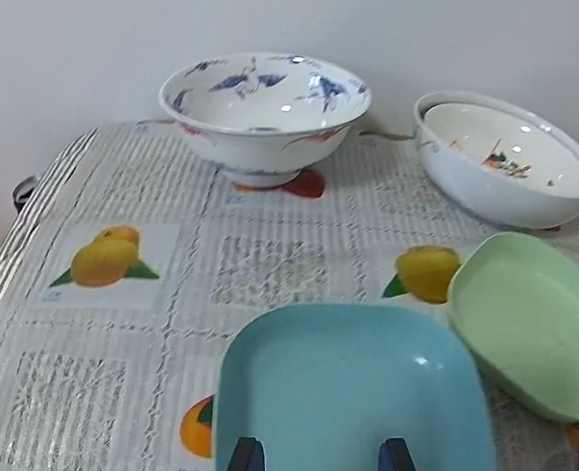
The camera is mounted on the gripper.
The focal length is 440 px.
**Question:** Estimate the camera's range to the teal square plate @ (350,406). Answer in a sentence.
**Answer:** The camera is 22.8 cm from the teal square plate @ (350,406).

**Question:** I'd like to know the distance between point (165,284) and the fruit-print tablecloth @ (98,384). Tell me briefly.
**Answer:** About 8.6 cm.

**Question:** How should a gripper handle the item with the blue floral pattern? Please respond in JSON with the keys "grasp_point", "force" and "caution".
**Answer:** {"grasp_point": "the rim, with one finger inside and one outside", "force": "gentle but firm", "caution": "keep it level and avoid knocking it against other items, as it may be breakable"}

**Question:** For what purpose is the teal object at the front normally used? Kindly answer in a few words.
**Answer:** Serving or holding food.

**Question:** In terms of depth, which comes first from the camera: point (165,284) or the fruit-print tablecloth @ (98,384)? Answer in a sentence.
**Answer:** I'd say the fruit-print tablecloth @ (98,384).

**Question:** Let me know the depth of the blue-patterned bowl @ (263,117). Answer in a sentence.
**Answer:** The camera is 44.1 cm from the blue-patterned bowl @ (263,117).

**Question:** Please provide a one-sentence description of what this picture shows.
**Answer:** The picture shows two white bowls with painted decoration, a teal dish and a light green dish arranged on a cloth printed with fruit and text, against a pale wall.

